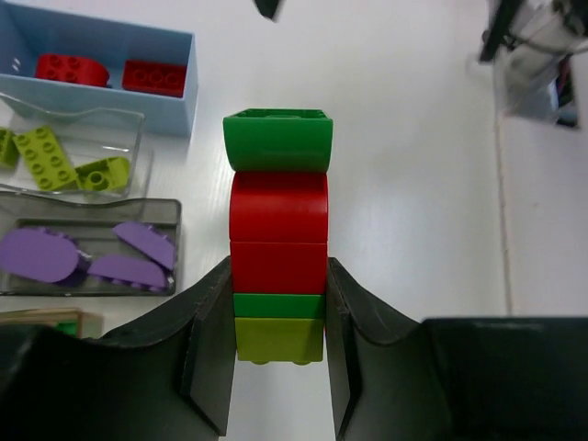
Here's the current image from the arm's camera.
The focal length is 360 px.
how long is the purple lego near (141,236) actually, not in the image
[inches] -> 2.2 in end to end.
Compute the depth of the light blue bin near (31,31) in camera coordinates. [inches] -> It's 13.3 in away.
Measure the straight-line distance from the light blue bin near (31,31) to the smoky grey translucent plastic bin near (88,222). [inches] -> 7.4 in or so.
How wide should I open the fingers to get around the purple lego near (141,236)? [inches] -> I'd estimate 0.9 in.
